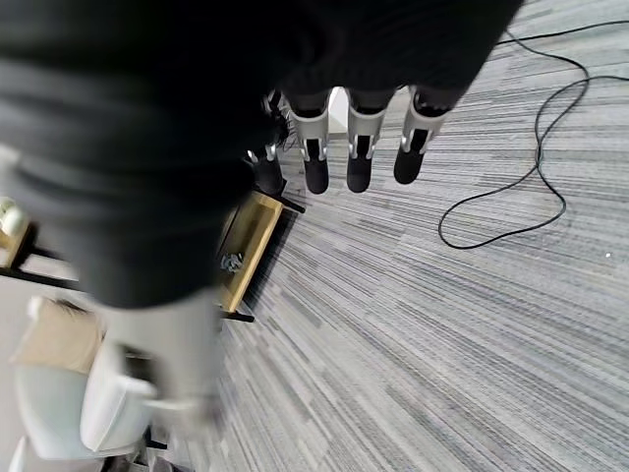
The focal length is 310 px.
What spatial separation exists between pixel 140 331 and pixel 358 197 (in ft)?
3.392

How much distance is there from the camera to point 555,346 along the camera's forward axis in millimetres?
532

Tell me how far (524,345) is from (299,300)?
2.253 feet

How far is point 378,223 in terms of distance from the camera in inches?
37.28

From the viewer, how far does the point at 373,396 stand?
768mm

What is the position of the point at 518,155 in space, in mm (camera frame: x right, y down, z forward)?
(489, -212, 694)

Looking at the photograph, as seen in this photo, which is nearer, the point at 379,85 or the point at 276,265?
the point at 379,85

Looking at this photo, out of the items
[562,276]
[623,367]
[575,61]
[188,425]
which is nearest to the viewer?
[188,425]

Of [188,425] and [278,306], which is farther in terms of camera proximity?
[278,306]

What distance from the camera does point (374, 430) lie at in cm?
73.5

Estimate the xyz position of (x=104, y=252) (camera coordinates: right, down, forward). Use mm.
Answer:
(-39, 0, 62)

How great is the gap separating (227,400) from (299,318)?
500 mm

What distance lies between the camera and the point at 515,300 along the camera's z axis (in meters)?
0.604

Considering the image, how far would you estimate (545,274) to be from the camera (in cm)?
57.9

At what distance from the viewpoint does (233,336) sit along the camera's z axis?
4.581ft

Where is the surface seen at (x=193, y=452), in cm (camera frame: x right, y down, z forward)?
(-44.7, 85.2, 131.4)

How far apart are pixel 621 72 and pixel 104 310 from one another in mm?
916

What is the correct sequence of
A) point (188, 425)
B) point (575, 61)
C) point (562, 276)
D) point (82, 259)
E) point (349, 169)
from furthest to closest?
point (575, 61)
point (562, 276)
point (349, 169)
point (188, 425)
point (82, 259)

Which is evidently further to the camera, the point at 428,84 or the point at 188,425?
the point at 188,425

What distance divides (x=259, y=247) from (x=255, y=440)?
69.4 centimetres

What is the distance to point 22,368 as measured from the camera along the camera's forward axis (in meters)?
1.508

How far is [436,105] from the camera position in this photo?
0.340 feet

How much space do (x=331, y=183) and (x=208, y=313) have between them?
1166 millimetres
